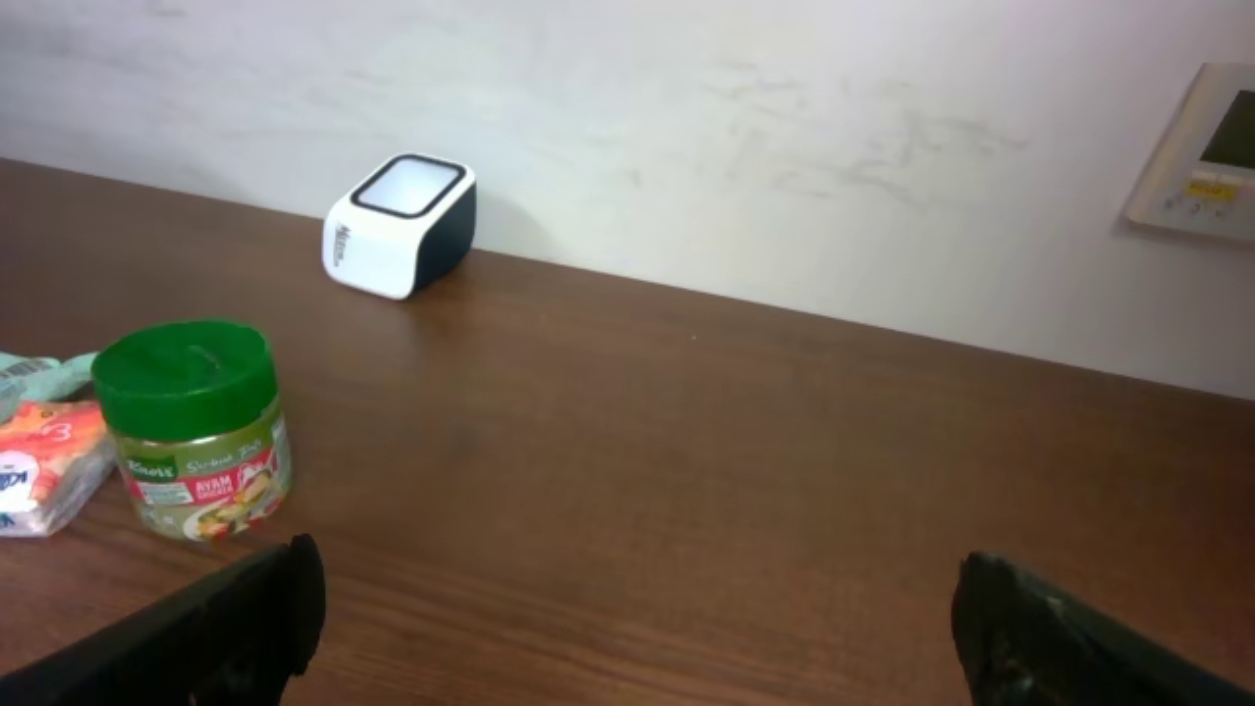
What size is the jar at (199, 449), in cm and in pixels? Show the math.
Physical size ≈ 9.9 cm
Opposite edges: (172, 325), (219, 535)
Size in pixels = √((219 - 172)² + (535 - 325)²) = 215 px
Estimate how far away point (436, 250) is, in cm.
53.2
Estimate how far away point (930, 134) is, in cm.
53.6
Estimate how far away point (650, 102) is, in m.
0.56
